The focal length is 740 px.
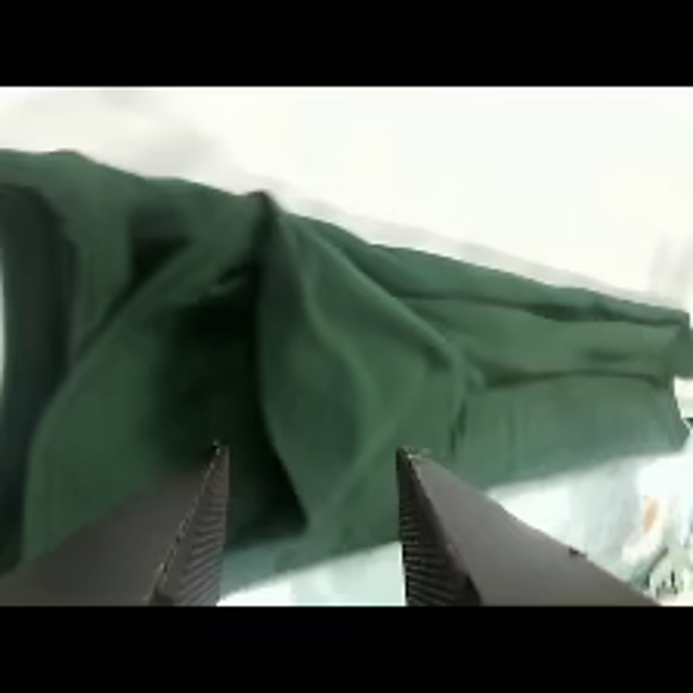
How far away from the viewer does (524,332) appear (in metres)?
0.487

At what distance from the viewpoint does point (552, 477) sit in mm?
573

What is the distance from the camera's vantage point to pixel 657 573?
829 mm

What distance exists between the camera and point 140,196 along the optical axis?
0.257 meters

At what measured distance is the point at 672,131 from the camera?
0.606 metres

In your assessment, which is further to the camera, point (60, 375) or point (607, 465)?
point (607, 465)

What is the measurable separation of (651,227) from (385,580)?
0.385 m

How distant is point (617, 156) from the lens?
53.9 centimetres

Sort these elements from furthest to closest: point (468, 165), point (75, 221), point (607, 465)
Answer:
1. point (607, 465)
2. point (468, 165)
3. point (75, 221)

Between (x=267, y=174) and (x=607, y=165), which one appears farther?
(x=607, y=165)

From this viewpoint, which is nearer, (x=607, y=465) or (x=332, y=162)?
(x=332, y=162)

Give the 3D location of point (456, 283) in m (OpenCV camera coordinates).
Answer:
(0.075, -0.042, 0.416)

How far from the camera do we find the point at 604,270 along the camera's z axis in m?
0.566

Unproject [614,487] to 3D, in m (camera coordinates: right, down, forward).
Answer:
(0.264, 0.117, 0.674)

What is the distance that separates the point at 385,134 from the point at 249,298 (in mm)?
113

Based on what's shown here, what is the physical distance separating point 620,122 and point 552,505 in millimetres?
292

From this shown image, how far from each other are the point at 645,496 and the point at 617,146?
0.373 m

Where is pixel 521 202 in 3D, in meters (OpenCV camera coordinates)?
(0.121, -0.095, 0.454)

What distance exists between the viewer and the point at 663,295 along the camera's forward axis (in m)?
0.666

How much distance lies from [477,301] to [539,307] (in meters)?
0.078

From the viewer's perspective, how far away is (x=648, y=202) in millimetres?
600

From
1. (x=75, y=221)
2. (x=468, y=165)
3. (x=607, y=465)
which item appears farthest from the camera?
(x=607, y=465)

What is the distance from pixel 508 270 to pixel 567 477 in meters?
0.215
